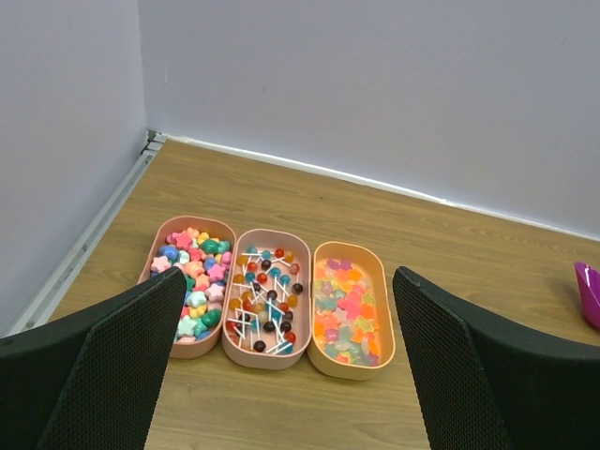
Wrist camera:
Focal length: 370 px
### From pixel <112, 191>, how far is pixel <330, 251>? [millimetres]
roughly 372 mm

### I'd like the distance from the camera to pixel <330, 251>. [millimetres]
roughly 546 mm

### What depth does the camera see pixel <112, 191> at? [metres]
roughly 0.603 m

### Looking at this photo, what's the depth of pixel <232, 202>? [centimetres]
roughly 61.1 cm

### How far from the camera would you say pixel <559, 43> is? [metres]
roughly 0.565 m

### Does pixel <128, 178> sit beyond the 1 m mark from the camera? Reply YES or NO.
NO

